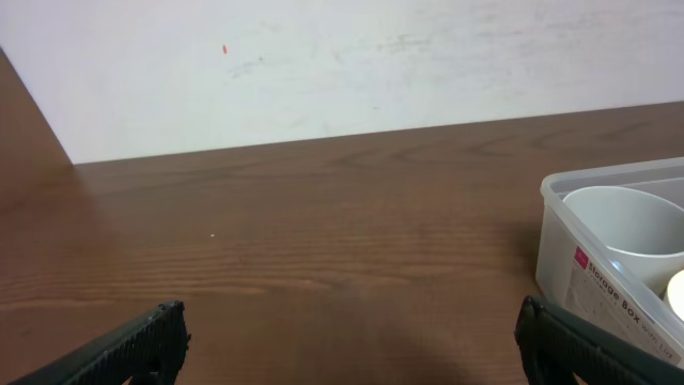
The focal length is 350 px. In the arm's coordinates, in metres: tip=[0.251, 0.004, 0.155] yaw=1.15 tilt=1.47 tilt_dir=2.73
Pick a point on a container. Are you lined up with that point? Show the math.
Container: pixel (588, 283)
Spot straight below the gripper: below the picture
Gap right in the picture ≈ 0.142 m
Gap up in the picture ≈ 0.089 m
Picture right, in the arm's axes = (cos(yaw), sin(yaw)) = (cos(1.15), sin(1.15)) = (0.408, 0.913)
Picture up, in the arm's axes = (-sin(yaw), cos(yaw)) = (-0.913, 0.408)
Move = gap right · picture right + gap up · picture up = 0.142 · (0.408, 0.913) + 0.089 · (-0.913, 0.408) = (-0.023, 0.166) m
Target = tip + move = (0.251, 0.004) + (-0.023, 0.166) = (0.228, 0.170) m
Length of the move = √((-0.023)² + 0.166²) = 0.168 m
Lined up (within 0.02 m)? 0.168 ≥ 0.02, so no
